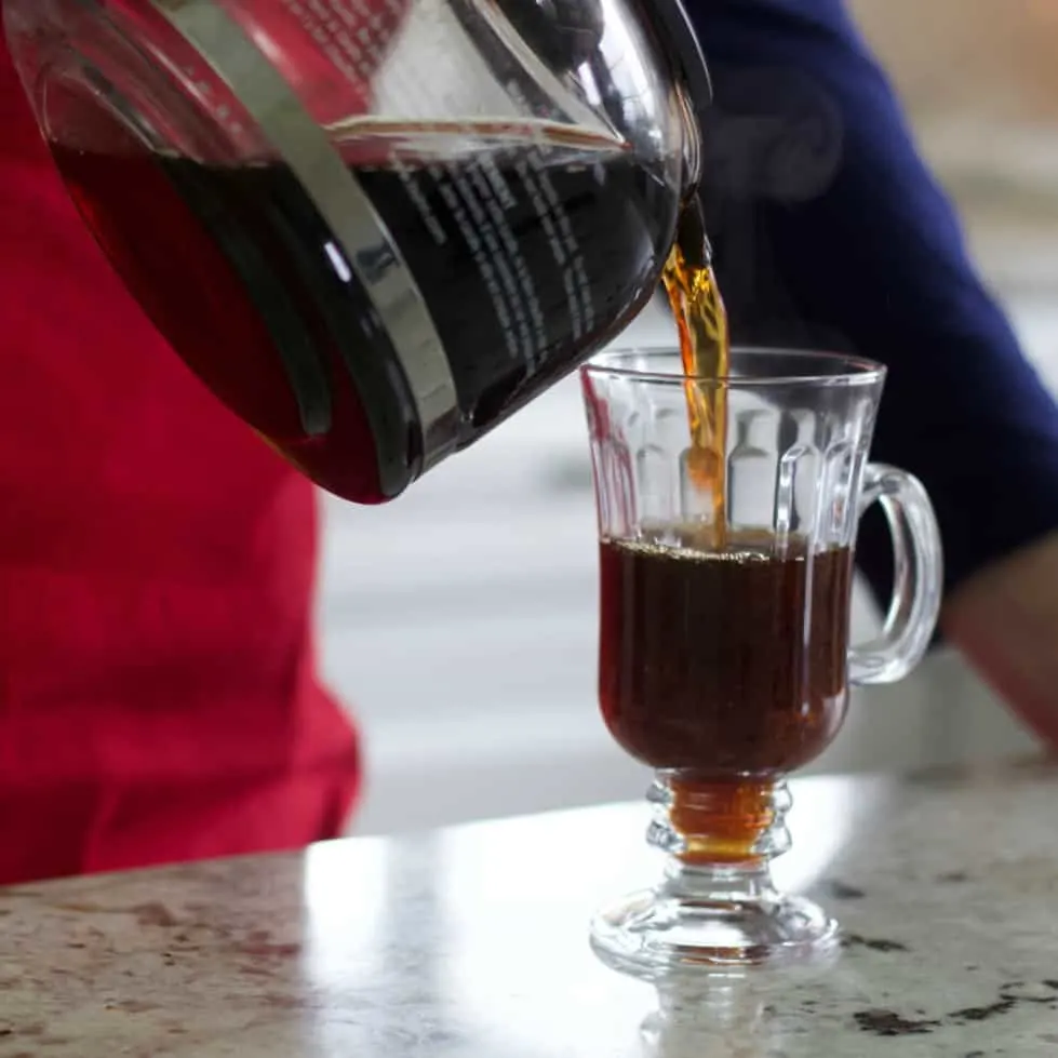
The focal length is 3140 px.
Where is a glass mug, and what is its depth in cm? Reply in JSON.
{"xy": [737, 629], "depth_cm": 76.2}
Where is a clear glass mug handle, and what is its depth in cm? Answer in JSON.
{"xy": [905, 577], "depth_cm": 82.8}
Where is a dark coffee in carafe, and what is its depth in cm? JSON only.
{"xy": [311, 311], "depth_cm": 66.1}
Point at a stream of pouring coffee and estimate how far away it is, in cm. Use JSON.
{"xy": [701, 359], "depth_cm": 76.6}
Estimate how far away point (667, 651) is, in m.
0.768
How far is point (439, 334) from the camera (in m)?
0.662
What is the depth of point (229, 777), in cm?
97.4
